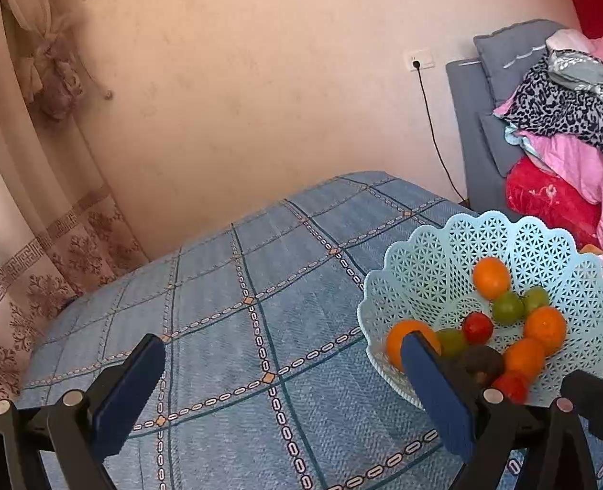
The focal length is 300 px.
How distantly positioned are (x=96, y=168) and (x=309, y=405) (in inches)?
46.97

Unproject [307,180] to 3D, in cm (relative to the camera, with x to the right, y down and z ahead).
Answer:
(2.9, -28.4, 127.4)

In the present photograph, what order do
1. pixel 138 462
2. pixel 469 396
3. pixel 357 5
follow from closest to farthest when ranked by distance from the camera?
1. pixel 469 396
2. pixel 138 462
3. pixel 357 5

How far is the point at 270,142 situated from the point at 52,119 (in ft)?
2.910

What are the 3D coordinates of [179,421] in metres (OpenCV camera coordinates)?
(-0.118, 0.174, 0.234)

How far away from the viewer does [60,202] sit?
65.0cm

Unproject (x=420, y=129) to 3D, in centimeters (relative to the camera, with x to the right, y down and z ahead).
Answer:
(59.8, -57.6, 130.8)

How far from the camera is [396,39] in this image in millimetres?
1090

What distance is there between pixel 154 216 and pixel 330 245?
100.8 centimetres

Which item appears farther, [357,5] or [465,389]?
[357,5]

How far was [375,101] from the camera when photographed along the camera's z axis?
1.199 m

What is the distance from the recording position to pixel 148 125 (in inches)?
39.01

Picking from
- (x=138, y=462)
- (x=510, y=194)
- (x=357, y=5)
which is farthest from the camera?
(x=510, y=194)

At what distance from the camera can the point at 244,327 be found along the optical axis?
0.330 m

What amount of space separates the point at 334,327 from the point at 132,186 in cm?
112.5

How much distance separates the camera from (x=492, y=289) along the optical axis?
8.66 inches

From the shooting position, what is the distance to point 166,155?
1.064m

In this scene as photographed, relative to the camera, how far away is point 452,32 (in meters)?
1.114

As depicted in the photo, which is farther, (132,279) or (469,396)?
(132,279)

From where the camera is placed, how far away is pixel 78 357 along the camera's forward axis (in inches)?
13.80

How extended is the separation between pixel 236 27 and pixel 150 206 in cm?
83.6

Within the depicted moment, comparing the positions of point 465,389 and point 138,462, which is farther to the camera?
point 138,462

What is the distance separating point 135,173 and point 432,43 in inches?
60.60
